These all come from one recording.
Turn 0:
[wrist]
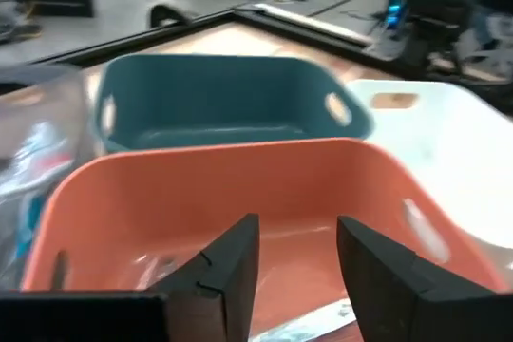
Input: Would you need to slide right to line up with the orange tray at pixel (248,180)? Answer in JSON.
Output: {"result": false}
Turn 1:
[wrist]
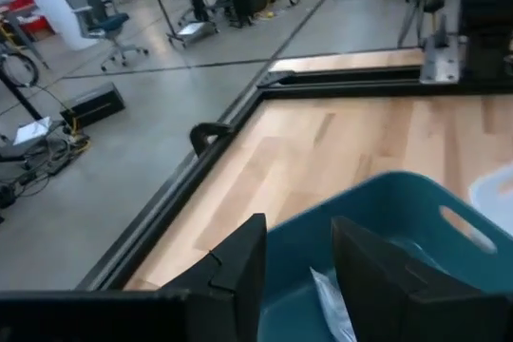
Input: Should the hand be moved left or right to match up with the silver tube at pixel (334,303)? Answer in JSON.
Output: {"result": "right"}
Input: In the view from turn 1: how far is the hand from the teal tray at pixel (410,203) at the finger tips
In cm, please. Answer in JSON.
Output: {"result_cm": 19.9}
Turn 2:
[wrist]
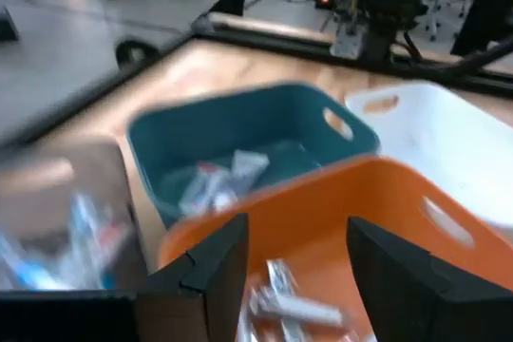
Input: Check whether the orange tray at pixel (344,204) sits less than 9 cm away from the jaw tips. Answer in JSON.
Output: {"result": false}
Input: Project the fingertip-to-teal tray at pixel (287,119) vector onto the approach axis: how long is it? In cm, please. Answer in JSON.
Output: {"result_cm": 26.8}
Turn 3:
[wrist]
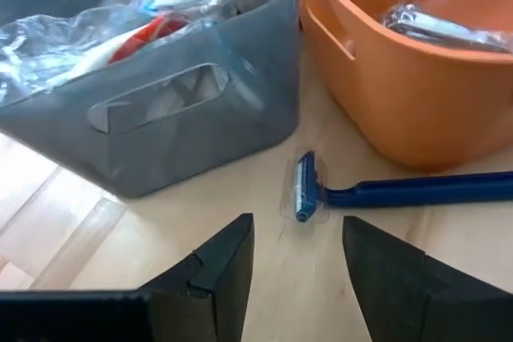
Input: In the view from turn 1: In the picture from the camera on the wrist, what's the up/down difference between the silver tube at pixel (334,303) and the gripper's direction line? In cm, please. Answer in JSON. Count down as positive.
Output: {"down_cm": 13.8}
